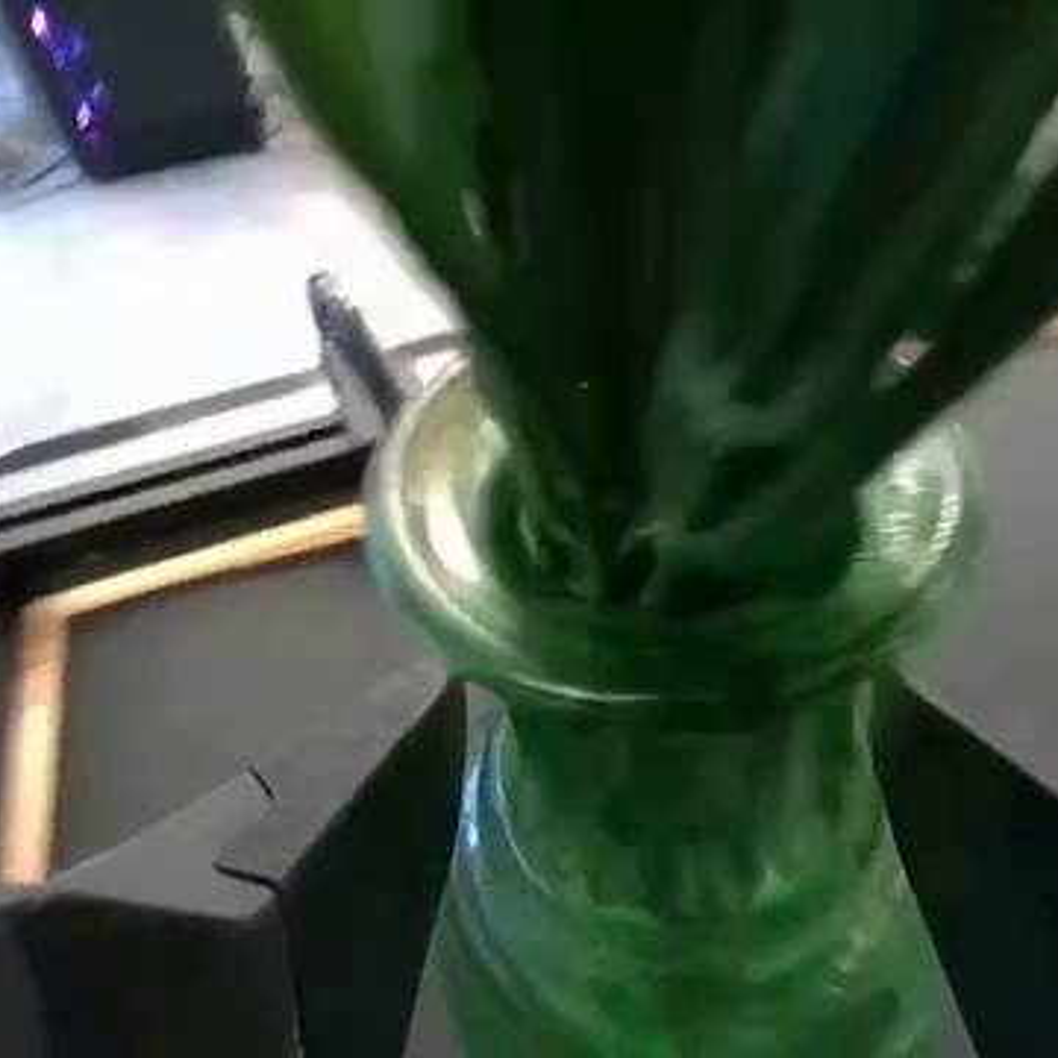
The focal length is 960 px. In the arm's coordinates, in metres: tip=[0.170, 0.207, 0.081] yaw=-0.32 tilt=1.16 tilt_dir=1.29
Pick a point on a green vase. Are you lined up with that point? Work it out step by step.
Green vase: pixel (695, 718)
Where the gripper would land if lowered vertically: (697, 1026)
Error right in the image ~ 0.001 m
Error up in the image ~ -0.019 m, after correcting for the viewing angle (in raw pixels, the point is above the landing spot)
Image right, in the arm's axes = (cos(yaw), sin(yaw)) = (cos(-0.32), sin(-0.32)) = (0.949, -0.315)
Image up, in the arm's axes = (-sin(yaw), cos(yaw)) = (0.315, 0.949)
Move = error right * image right + error up * image up = 0.001 * (0.949, -0.315) + (-0.019) * (0.315, 0.949) = (-0.005, -0.018) m
Target = tip + move = (0.170, 0.207) + (-0.005, -0.018) = (0.165, 0.189) m
Length of the move = sqrt((-0.005)**2 + (-0.018)**2) = 0.019 m
Lined up (within 0.02 m)? 0.019 < 0.02, so yes
